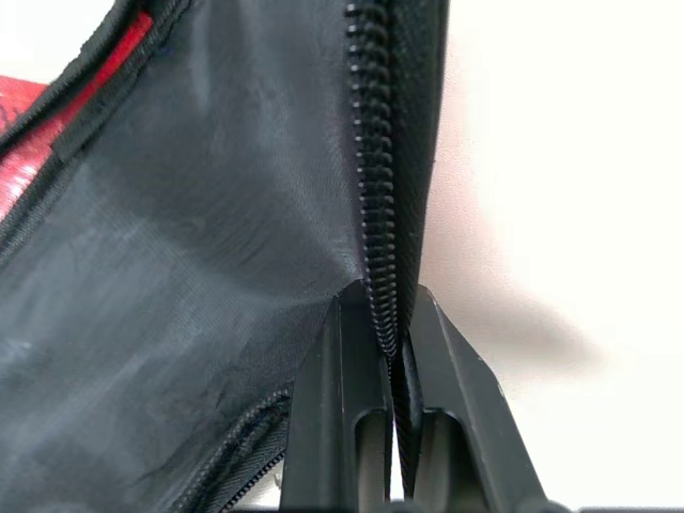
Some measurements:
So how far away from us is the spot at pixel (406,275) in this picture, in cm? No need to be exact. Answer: 6 cm
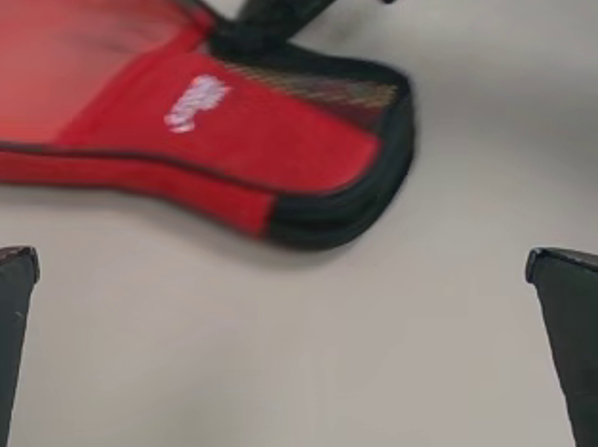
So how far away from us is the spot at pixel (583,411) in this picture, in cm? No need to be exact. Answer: 9 cm
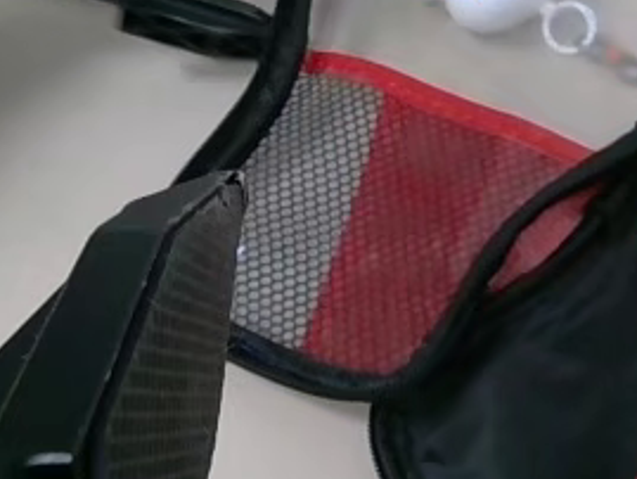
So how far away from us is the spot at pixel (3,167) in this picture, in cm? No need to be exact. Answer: 37 cm
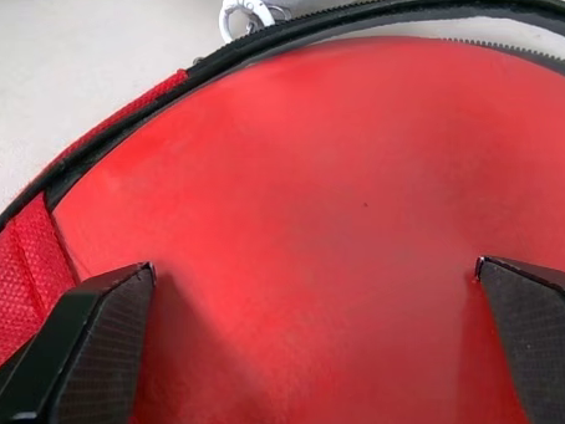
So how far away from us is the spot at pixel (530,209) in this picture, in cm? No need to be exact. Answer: 11 cm
